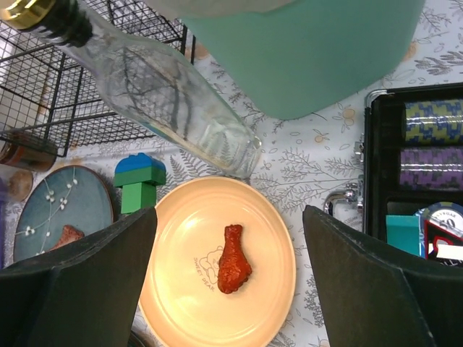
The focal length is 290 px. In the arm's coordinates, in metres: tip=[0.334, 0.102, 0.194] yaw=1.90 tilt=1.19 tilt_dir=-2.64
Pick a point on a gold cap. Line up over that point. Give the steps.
Gold cap: pixel (24, 14)
Spot straight below the gripper: (291, 235)
Error right in the image ≈ -0.059 m
Error up in the image ≈ 0.077 m
Image right, in the arm's axes = (cos(yaw), sin(yaw)) = (cos(1.90), sin(1.90)) = (-0.323, 0.946)
Image up, in the arm's axes = (-sin(yaw), cos(yaw)) = (-0.946, -0.323)
Move = error right × image right + error up × image up = -0.059 × (-0.323, 0.946) + 0.077 × (-0.946, -0.323) = (-0.054, -0.081) m
Target = tip + move = (0.334, 0.102) + (-0.054, -0.081) = (0.280, 0.021) m
Length of the move = √((-0.054)² + (-0.081)²) = 0.097 m
Already lined up (within 0.02 m)? 0.097 ≥ 0.02, so no
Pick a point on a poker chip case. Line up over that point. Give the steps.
Poker chip case: pixel (409, 150)
Spot straight below the gripper: (291, 235)
Error right in the image ≈ 0.111 m
Error up in the image ≈ 0.067 m
Image right, in the arm's axes = (cos(yaw), sin(yaw)) = (cos(1.90), sin(1.90)) = (-0.323, 0.946)
Image up, in the arm's axes = (-sin(yaw), cos(yaw)) = (-0.946, -0.323)
Move = error right × image right + error up × image up = 0.111 × (-0.323, 0.946) + 0.067 × (-0.946, -0.323) = (-0.099, 0.083) m
Target = tip + move = (0.334, 0.102) + (-0.099, 0.083) = (0.235, 0.185) m
Length of the move = √((-0.099)² + 0.083²) = 0.129 m
Already lined up (within 0.02 m)? 0.129 ≥ 0.02, so no
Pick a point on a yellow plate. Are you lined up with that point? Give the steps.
Yellow plate: pixel (187, 312)
Spot straight below the gripper: (291, 235)
Error right in the image ≈ -0.132 m
Error up in the image ≈ -0.084 m
Image right, in the arm's axes = (cos(yaw), sin(yaw)) = (cos(1.90), sin(1.90)) = (-0.323, 0.946)
Image up, in the arm's axes = (-sin(yaw), cos(yaw)) = (-0.946, -0.323)
Move = error right × image right + error up × image up = -0.132 × (-0.323, 0.946) + (-0.084) × (-0.946, -0.323) = (0.122, -0.098) m
Target = tip + move = (0.334, 0.102) + (0.122, -0.098) = (0.456, 0.004) m
Length of the move = √(0.122² + (-0.098)²) = 0.156 m
Lined up (within 0.02 m)? 0.156 ≥ 0.02, so no
